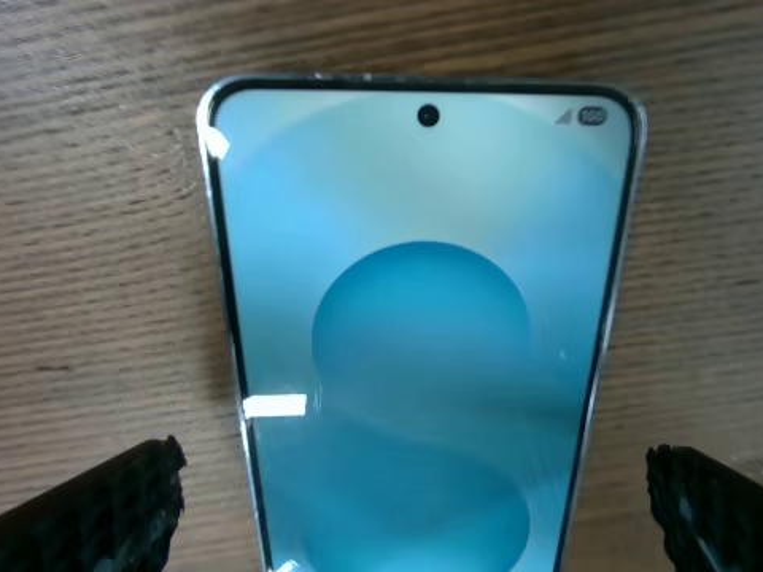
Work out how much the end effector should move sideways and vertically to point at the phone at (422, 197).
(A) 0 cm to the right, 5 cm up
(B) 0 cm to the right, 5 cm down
(A) 0 cm to the right, 5 cm up
